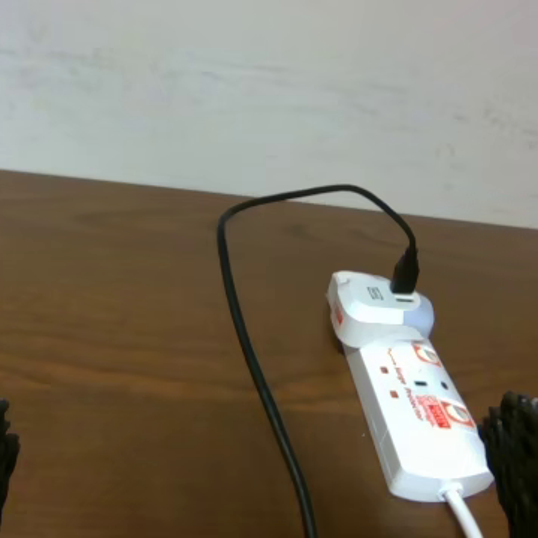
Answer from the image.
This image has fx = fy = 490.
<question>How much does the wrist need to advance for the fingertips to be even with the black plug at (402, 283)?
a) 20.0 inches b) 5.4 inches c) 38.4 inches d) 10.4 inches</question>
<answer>d</answer>
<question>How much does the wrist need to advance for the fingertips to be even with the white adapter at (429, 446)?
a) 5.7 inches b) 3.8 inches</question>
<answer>a</answer>
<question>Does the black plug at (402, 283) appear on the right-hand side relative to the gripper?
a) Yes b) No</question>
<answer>a</answer>
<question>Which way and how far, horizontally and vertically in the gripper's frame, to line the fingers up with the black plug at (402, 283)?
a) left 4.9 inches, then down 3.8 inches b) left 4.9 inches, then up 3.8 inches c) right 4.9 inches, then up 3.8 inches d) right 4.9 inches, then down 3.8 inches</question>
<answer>d</answer>
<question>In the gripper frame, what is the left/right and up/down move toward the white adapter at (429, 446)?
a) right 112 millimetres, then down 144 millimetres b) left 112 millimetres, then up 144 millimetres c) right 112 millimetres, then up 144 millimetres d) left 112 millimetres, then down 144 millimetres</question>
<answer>a</answer>
